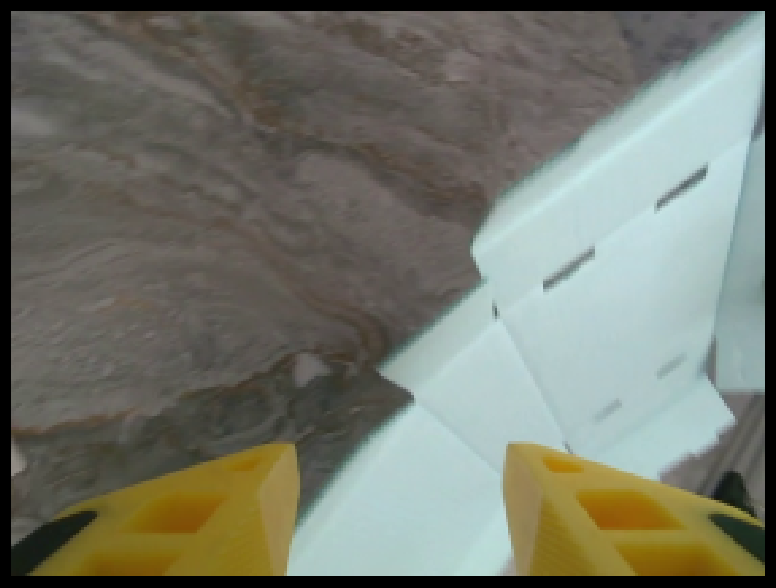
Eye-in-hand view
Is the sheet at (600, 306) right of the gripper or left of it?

right

